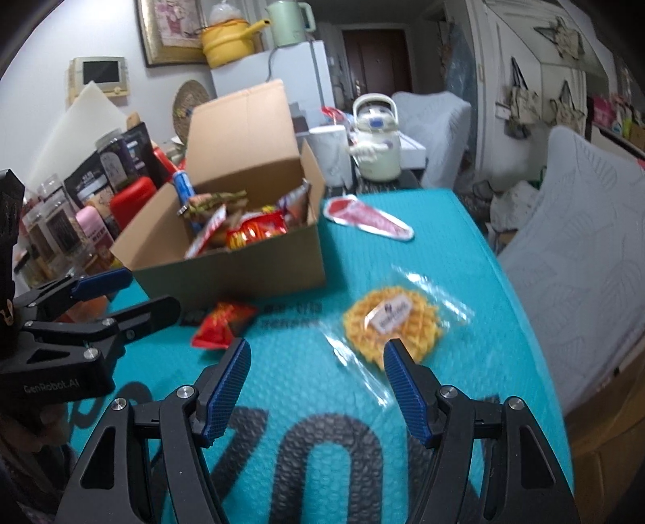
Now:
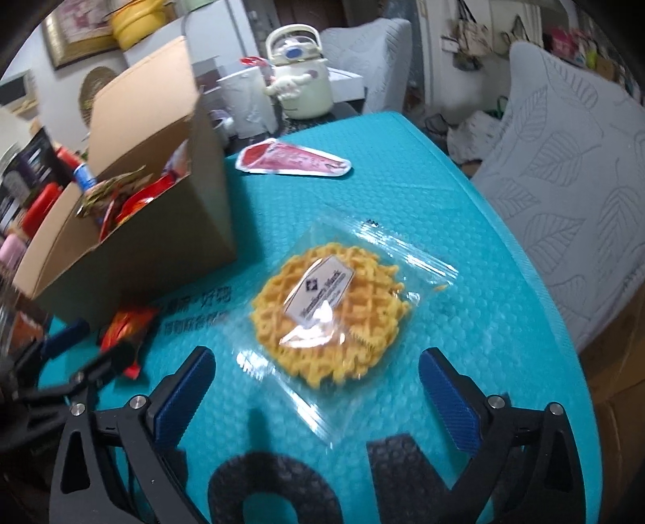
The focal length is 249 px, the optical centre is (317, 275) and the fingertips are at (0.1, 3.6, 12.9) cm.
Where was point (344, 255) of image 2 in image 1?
[408, 294]
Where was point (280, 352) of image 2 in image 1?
[363, 346]
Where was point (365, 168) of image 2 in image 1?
[422, 236]
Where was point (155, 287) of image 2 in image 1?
[252, 292]
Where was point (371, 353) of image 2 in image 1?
[418, 352]
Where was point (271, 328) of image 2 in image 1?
[359, 331]
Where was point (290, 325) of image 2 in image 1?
[371, 330]
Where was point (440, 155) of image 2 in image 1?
[477, 233]
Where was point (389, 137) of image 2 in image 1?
[442, 213]
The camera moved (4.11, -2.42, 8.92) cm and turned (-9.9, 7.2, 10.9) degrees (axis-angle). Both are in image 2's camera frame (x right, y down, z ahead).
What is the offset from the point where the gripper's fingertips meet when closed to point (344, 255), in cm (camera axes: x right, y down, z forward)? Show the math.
Match in image 1: (408, 294)
Lens distortion: too large to triangulate
Estimated depth ≈ 15.4 cm
Right of the camera = (x − centre x) × depth ÷ focal length = (344 − 317) × 15.4 ÷ 249 = 1.7 cm
Down from the camera = (y − centre y) × depth ÷ focal length = (255 − 275) × 15.4 ÷ 249 = -1.2 cm
Offset = (right, down, depth) − fingertips = (1.7, -1.2, 15.4) − (0.1, 3.6, 12.9) = (1.6, -4.8, 2.5) cm
Would the fingertips close on that exact spot? no
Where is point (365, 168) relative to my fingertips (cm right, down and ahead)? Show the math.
Match in image 1: (422, 236)
Lens distortion: too large to triangulate
Estimated depth ≈ 24.1 cm
Right of the camera ≈ 5.0 cm
Down from the camera ≈ -11.2 cm
Offset = (right, down, depth) − fingertips = (5.0, -11.2, 24.1) − (0.1, 3.6, 12.9) = (4.9, -14.8, 11.2) cm
Would the fingertips close on that exact spot? no
